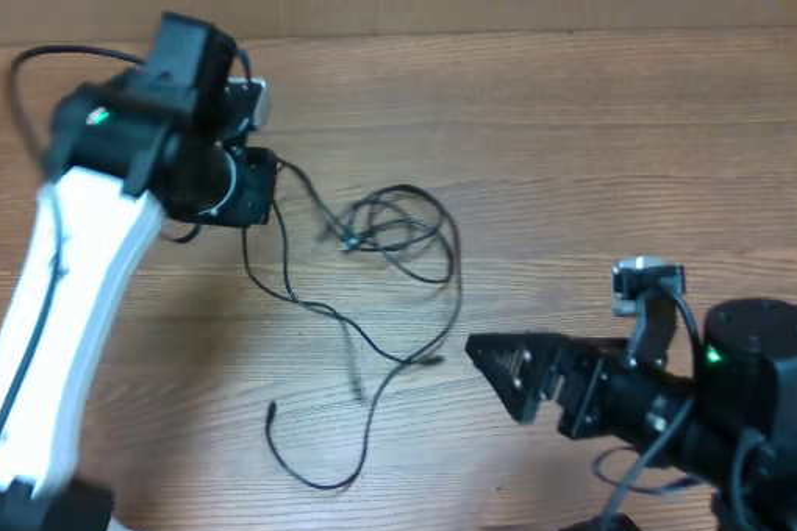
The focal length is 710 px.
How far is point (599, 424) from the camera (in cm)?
49.8
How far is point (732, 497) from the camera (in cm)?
39.7
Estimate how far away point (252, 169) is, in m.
0.603
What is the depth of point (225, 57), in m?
0.523
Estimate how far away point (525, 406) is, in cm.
48.7
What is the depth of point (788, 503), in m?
0.373
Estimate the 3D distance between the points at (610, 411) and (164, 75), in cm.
38.3
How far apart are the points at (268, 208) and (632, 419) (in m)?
0.319
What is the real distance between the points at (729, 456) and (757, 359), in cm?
7.6
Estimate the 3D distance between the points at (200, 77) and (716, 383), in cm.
38.6
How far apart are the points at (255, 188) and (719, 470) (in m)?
0.391
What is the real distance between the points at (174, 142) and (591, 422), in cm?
33.7
